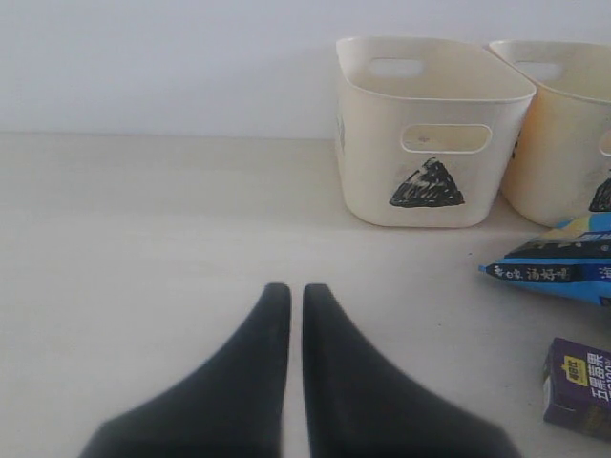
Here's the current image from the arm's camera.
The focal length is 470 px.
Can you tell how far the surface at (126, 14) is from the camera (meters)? About 0.576 m from the camera.
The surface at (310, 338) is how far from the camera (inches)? The camera is 3.6 in from the surface at (310, 338).
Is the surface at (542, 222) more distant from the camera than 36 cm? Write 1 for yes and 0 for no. 1
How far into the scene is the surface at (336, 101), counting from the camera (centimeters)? Looks like 63.9 cm.
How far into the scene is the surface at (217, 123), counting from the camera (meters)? Looks like 0.656 m.
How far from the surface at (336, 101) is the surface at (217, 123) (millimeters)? 168 mm or so.
